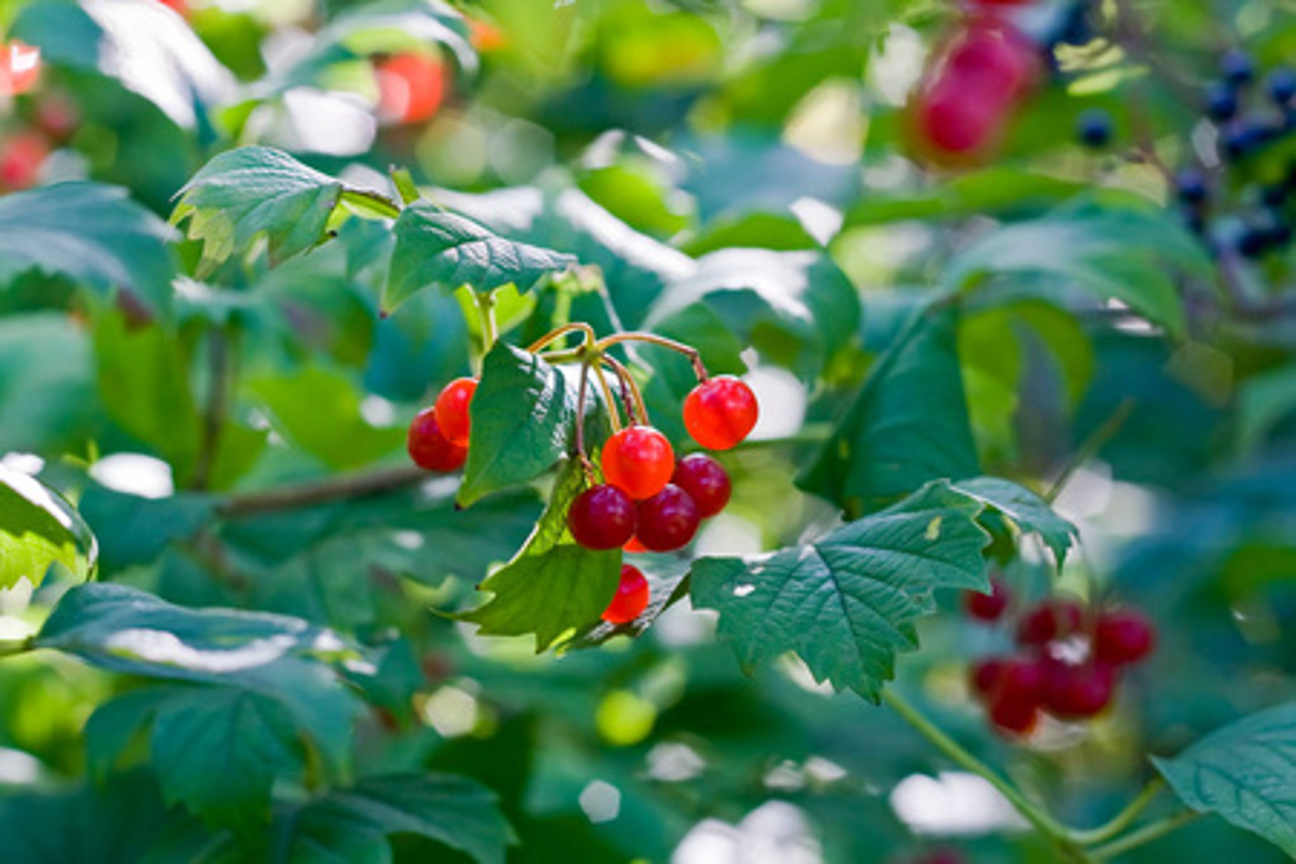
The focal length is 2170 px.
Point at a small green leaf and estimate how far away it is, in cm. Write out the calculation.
Position in the image: (848, 588)
Opposite edges: (721, 635), (986, 540)
Size in the image = sqrt((986 - 721)**2 + (635 - 540)**2) = 282 px
True size ~ 3.4 cm
Distance from the camera = focal length * true size / size in the image = 2170 * 3.4 / 282 = 26.2 cm
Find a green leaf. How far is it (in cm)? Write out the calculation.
Position in the image: (214, 652)
Opposite edges: (56, 609), (352, 698)
Size in the image = sqrt((352 - 56)**2 + (698 - 609)**2) = 309 px
True size ~ 4.0 cm
Distance from the camera = focal length * true size / size in the image = 2170 * 4.0 / 309 = 28.1 cm
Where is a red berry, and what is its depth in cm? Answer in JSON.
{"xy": [721, 413], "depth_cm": 26.6}
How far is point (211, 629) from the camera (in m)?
0.277
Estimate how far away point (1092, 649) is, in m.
0.413
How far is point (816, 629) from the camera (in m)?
0.259
